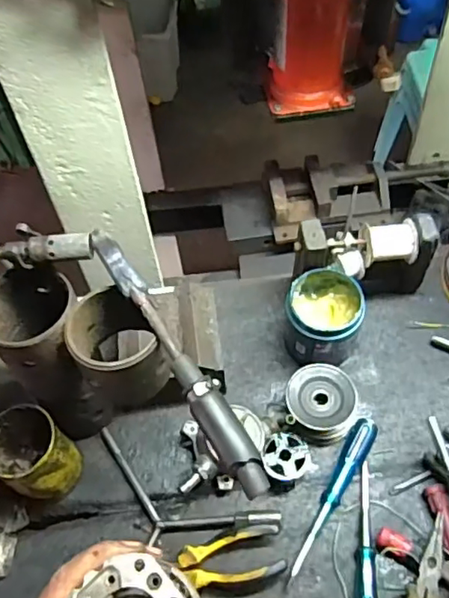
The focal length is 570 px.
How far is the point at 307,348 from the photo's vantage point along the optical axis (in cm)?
69.3

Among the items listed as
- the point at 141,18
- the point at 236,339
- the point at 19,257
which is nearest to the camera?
the point at 19,257

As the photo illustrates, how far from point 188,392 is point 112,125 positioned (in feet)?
1.338

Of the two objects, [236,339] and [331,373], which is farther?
[236,339]

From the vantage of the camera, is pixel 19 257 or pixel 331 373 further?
pixel 331 373

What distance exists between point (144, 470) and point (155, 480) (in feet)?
0.061

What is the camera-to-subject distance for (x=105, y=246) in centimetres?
53.1

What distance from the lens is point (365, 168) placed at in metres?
1.114

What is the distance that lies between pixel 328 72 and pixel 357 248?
0.938ft

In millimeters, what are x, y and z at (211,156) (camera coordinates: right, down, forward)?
(-58, -628, 2505)

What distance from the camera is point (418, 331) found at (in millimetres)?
755

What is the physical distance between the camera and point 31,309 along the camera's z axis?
608mm

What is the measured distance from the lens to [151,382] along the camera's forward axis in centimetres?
53.5

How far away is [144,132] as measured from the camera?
1.106m

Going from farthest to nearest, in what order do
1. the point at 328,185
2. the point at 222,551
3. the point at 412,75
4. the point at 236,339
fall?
the point at 412,75 → the point at 328,185 → the point at 236,339 → the point at 222,551

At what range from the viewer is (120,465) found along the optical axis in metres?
0.676

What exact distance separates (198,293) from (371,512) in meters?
0.319

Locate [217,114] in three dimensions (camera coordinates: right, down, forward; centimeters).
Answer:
(-3.0, -78.9, 241.8)

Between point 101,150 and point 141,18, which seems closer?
point 101,150

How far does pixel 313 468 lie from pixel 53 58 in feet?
1.823

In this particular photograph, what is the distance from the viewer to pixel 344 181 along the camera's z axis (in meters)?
1.020

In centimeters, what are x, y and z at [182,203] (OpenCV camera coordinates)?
(-8.7, -20.0, 119.8)

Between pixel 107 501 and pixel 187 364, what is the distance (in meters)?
0.279
